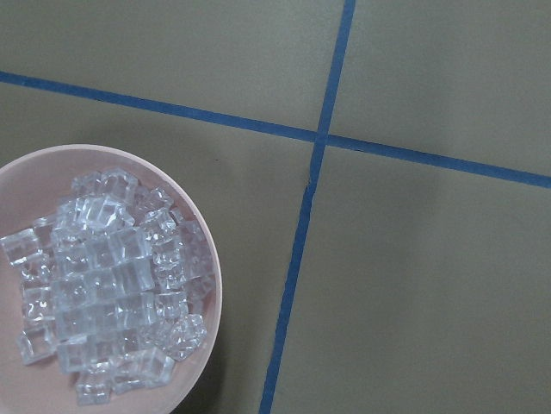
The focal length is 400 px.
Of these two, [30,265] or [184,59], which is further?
[184,59]

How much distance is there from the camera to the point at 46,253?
31.9cm

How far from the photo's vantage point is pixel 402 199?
35.5cm

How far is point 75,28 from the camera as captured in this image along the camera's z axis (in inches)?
15.14

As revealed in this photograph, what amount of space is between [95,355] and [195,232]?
0.403 ft

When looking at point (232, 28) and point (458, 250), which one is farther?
point (232, 28)

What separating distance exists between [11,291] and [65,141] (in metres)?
0.14

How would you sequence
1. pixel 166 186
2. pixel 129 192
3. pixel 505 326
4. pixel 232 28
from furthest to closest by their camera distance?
pixel 232 28
pixel 505 326
pixel 129 192
pixel 166 186

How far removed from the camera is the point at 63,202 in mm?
326

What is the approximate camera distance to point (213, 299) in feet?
0.99

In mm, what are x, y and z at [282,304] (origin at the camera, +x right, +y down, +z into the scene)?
(6, 88, 355)

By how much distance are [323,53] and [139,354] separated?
0.991ft

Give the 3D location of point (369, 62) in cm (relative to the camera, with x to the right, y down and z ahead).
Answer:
(8.6, -13.1, 36.6)

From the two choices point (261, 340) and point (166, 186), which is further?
point (261, 340)

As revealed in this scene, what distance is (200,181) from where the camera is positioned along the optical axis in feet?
1.20

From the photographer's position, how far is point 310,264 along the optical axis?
356mm

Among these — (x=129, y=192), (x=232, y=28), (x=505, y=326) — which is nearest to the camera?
(x=129, y=192)

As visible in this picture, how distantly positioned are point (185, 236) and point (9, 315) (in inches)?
6.26

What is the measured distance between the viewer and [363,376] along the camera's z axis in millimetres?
347

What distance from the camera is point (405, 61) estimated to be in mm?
364

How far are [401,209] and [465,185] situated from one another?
60 millimetres

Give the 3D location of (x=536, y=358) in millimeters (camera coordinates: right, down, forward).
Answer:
(224, 131, 340)

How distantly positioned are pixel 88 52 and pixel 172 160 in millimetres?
136
